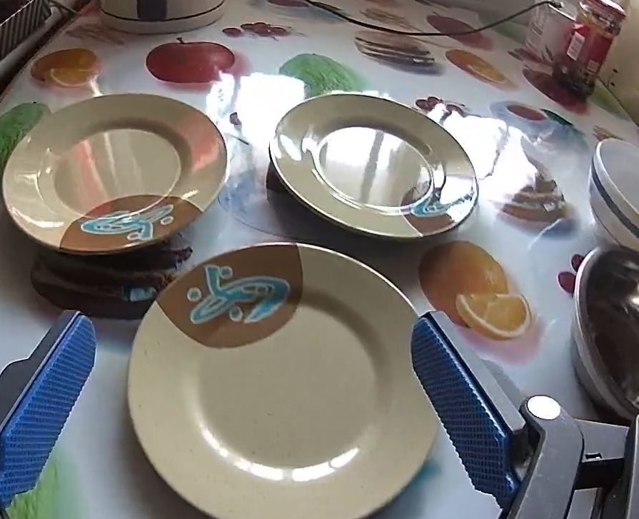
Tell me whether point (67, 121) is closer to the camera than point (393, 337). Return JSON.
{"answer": false}
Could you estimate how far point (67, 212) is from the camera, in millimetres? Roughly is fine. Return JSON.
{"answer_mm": 228}
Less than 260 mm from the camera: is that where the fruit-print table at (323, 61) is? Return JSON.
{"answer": false}
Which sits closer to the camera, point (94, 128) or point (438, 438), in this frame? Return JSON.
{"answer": "point (438, 438)"}
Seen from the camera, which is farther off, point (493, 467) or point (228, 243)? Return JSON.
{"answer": "point (228, 243)"}
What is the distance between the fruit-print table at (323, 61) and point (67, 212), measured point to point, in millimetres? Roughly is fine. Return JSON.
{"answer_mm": 286}
